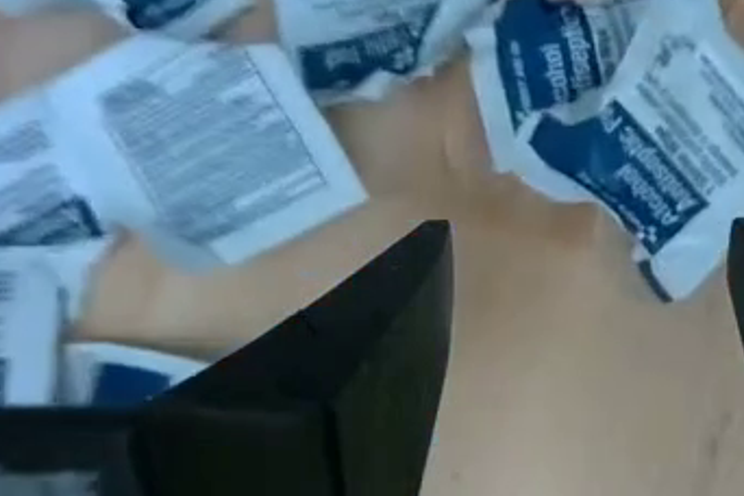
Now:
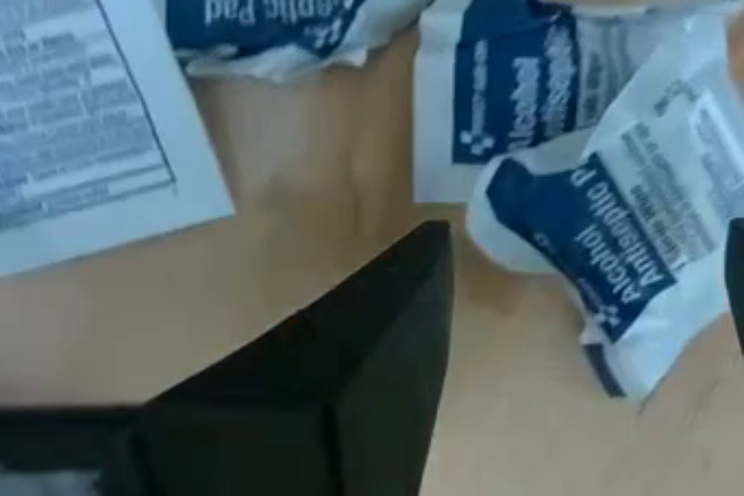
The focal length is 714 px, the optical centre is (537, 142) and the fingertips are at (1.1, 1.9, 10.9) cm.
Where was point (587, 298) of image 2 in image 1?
[628, 222]
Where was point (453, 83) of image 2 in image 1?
[500, 75]
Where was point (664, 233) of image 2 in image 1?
[690, 163]
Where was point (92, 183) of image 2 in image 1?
[276, 192]
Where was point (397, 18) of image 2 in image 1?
[453, 37]
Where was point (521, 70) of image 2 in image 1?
[547, 55]
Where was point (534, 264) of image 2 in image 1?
[585, 200]
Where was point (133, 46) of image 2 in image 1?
[283, 95]
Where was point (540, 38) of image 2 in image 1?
[557, 28]
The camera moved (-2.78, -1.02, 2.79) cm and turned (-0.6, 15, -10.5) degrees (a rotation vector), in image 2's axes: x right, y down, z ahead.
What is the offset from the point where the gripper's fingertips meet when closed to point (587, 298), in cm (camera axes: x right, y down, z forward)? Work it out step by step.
In image 1: (628, 222)
Lens distortion: small
Corrected for the turn = (628, 222) rotated by (0.6, -15, 10.5) degrees = (426, 213)
Shift in x = 426 − 587 = -161 px
Pixels from centre = 426 − 537 = -111 px
Depth = (focal length × move right − pixels from centre × move ahead) / shift = (714 × (-2.78) − (-111) × 2.79) / (-161) = (-1984.92 − (-309.69)) / (-161) = -1675.23 / (-161) = 10.4 cm
Right of the camera = (x − centre x) × depth / focal length = (587 − 537) × 10.4 / 714 = 0.7 cm
Down from the camera = (y − centre y) × depth / focal length = (298 − 142) × 10.4 / 714 = 2.3 cm
Offset = (right, down, depth) − fingertips = (0.7, 2.3, 10.4) − (1.1, 1.9, 10.9) = (-0.4, 0.4, -0.5) cm
Between the fingers? yes
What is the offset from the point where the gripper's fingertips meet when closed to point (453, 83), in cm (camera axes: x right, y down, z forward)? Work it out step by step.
In image 1: (500, 75)
Lens distortion: small
Corrected for the turn = (500, 75) rotated by (0.6, -15, 10.5) degrees = (321, 40)
Shift in x = 321 − 453 = -132 px
Pixels from centre = 321 − 537 = -216 px
Depth = (focal length × move right − pixels from centre × move ahead) / shift = (714 × (-2.78) − (-216) × 2.79) / (-132) = (-1984.92 − (-602.64)) / (-132) = -1382.28 / (-132) = 10.5 cm
Right of the camera = (x − centre x) × depth / focal length = (453 − 537) × 10.5 / 714 = -1.2 cm
Down from the camera = (y − centre y) × depth / focal length = (83 − 142) × 10.5 / 714 = -0.9 cm
Offset = (right, down, depth) − fingertips = (-1.2, -0.9, 10.5) − (1.1, 1.9, 10.9) = (-2.3, -2.8, -0.4) cm
Between the fingers? no
